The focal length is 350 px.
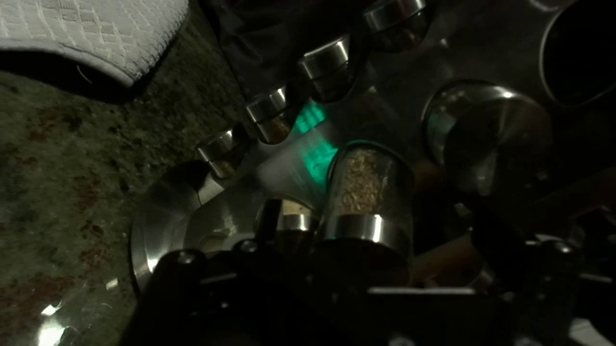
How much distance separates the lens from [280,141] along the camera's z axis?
264 millimetres

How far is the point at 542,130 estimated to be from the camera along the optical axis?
16.2 cm

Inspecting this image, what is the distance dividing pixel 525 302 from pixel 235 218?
185 millimetres

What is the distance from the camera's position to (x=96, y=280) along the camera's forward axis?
228mm

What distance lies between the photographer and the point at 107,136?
293 mm

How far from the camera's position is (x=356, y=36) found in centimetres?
25.1

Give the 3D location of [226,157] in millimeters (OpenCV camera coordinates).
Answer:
(-68, -13, 283)

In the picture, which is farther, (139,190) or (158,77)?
(158,77)

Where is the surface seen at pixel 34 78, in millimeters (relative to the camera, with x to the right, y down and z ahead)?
(-209, -72, 267)

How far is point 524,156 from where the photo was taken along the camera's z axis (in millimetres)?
166

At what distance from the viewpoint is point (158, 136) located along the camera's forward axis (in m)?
0.341

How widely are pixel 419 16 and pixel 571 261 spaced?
17.6 centimetres

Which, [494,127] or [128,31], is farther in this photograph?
[128,31]

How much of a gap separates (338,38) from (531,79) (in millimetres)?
126

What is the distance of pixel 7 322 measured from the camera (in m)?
0.183

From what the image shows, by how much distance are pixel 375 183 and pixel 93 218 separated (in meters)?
0.198

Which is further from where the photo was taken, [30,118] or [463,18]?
[30,118]

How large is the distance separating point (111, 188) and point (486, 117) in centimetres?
26.0

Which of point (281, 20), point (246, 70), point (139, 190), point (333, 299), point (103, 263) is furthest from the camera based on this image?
point (281, 20)

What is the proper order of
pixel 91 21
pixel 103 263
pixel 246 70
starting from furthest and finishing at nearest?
pixel 246 70, pixel 91 21, pixel 103 263

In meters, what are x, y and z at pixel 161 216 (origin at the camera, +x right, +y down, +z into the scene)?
(-0.112, 0.032, 0.266)

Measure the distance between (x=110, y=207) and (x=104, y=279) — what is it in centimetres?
5.6

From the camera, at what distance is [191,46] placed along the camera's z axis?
481mm
